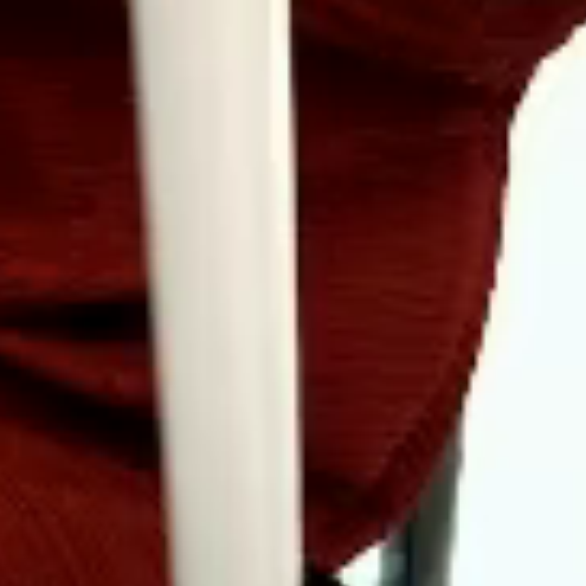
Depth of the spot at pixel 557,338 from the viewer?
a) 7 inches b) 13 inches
b)
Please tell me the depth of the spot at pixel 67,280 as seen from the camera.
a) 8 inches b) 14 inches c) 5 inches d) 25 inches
a)
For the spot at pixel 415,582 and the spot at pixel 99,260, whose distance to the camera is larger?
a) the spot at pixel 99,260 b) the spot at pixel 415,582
b)
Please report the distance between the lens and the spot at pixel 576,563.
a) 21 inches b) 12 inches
b)
